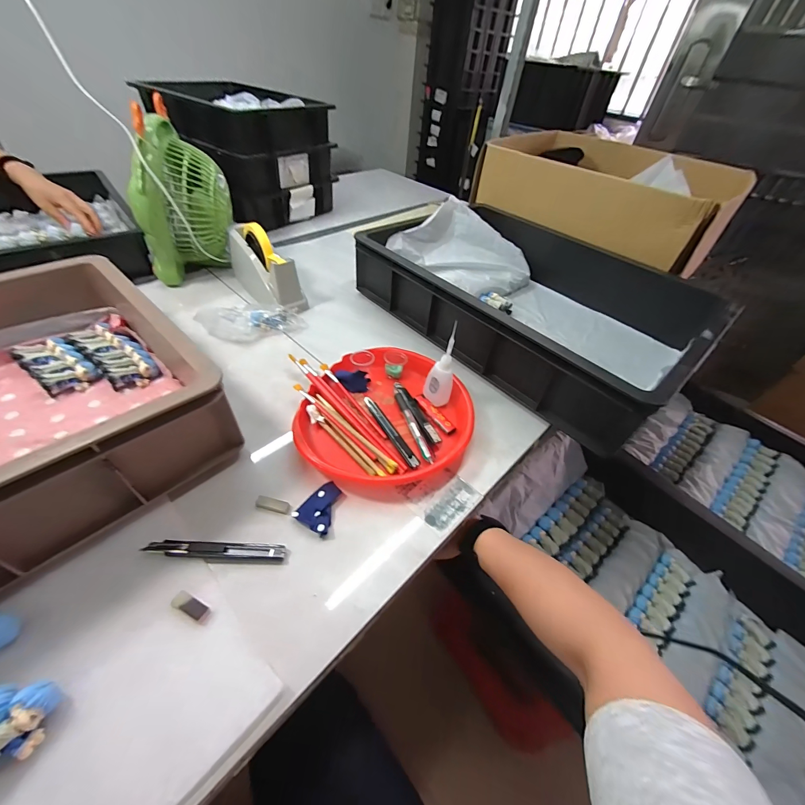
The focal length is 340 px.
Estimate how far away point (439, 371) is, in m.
0.480
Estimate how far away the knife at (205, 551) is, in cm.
35.9
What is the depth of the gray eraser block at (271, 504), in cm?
40.2
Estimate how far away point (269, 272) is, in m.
0.645
